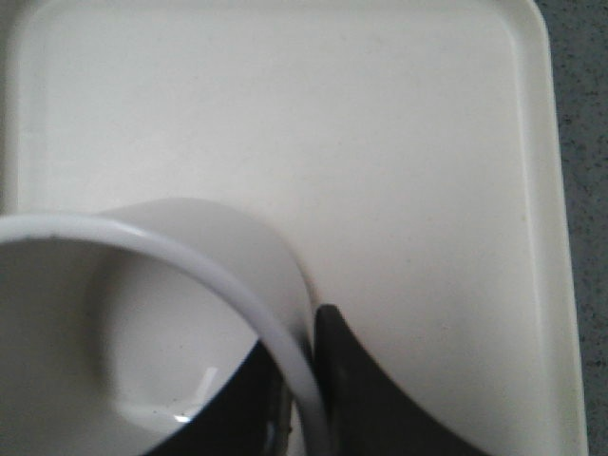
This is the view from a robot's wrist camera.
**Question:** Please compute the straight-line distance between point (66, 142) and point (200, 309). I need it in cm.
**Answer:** 8.2 cm

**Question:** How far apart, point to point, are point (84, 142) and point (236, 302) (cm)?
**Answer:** 13.1 cm

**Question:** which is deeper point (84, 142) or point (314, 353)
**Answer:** point (84, 142)

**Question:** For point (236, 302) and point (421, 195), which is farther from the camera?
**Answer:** point (421, 195)

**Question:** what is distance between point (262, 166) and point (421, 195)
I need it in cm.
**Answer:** 6.7 cm

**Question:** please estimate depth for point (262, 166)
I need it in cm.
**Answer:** 18.9 cm

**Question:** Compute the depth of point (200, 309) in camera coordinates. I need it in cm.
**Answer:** 17.7 cm

